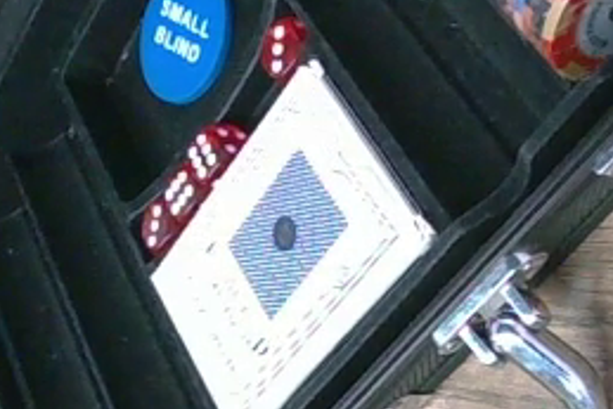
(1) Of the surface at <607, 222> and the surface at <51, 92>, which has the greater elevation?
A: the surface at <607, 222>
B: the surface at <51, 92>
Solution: B: the surface at <51, 92>
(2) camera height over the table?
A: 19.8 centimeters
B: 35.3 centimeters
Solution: A: 19.8 centimeters
